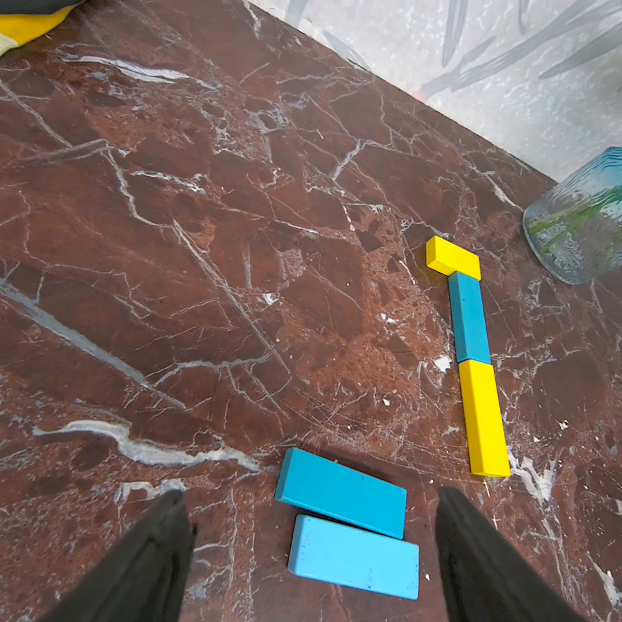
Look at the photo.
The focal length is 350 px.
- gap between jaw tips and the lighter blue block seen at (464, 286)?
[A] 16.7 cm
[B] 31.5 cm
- B
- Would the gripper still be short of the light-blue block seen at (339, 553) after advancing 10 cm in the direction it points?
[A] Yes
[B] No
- B
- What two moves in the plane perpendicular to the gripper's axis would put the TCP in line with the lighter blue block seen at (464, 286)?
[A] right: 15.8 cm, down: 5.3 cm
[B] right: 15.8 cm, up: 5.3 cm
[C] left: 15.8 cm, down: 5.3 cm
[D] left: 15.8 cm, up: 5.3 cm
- A
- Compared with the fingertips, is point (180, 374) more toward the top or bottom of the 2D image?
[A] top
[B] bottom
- A
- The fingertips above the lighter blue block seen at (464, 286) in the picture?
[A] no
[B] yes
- A
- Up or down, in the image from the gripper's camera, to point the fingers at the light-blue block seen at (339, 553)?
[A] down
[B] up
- A
